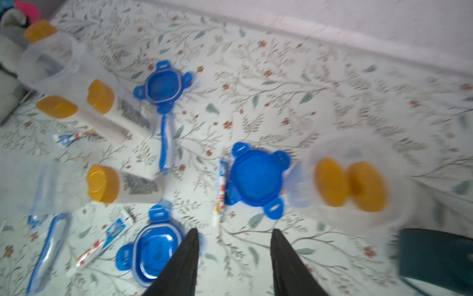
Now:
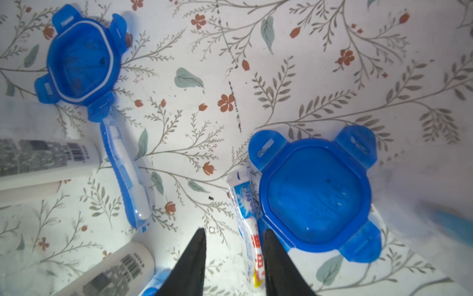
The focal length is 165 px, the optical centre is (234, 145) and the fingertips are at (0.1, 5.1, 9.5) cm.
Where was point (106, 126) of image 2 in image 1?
[165, 117]
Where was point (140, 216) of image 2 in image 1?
[165, 166]
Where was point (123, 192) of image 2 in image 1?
[162, 150]
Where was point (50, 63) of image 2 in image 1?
[147, 81]
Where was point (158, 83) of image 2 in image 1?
[197, 107]
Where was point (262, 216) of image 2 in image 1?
[229, 181]
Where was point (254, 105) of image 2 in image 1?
[240, 129]
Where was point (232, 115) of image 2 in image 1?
[228, 131]
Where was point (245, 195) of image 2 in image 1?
[224, 166]
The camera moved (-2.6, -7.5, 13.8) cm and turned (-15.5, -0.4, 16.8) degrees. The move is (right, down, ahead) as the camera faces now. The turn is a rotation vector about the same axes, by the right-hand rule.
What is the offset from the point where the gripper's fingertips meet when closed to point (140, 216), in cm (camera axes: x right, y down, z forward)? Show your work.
Match in image 1: (165, 166)
Lens distortion: small
With the camera's turn undone = (165, 166) rotated by (15.5, 0.4, -16.8) degrees = (170, 140)
Parallax in y = 140 - 216 = -76 px
Pixels from centre = 140 - 145 = -5 px
Depth = (focal length * move down - pixels from centre * move ahead) / parallax = (165 * (-7.5) - (-5) * 13.8) / (-76) = (-1237.5 - (-69)) / (-76) = -1168.5 / (-76) = 15.4 cm
Right of the camera ≈ -8.8 cm
Down from the camera ≈ 6.2 cm
From the fingertips = (right, down, depth) - fingertips = (-8.8, 6.2, 15.4) - (0.1, 5.1, 9.5) = (-8.9, 1.1, 5.9) cm
Would the fingertips close on that exact spot? no
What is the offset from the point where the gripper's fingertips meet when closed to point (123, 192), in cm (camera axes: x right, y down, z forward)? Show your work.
Match in image 1: (162, 150)
Lens distortion: small
With the camera's turn undone = (162, 150) rotated by (15.5, 0.4, -16.8) degrees = (161, 126)
Parallax in y = 126 - 192 = -66 px
Pixels from centre = 126 - 145 = -19 px
Depth = (focal length * move down - pixels from centre * move ahead) / parallax = (165 * (-7.5) - (-19) * 13.8) / (-66) = (-1237.5 - (-262.2)) / (-66) = -975.3 / (-66) = 14.8 cm
Right of the camera ≈ -10.0 cm
Down from the camera ≈ 4.0 cm
From the fingertips = (right, down, depth) - fingertips = (-10.0, 4.0, 14.8) - (0.1, 5.1, 9.5) = (-10.1, -1.1, 5.3) cm
Would the fingertips close on that exact spot? no
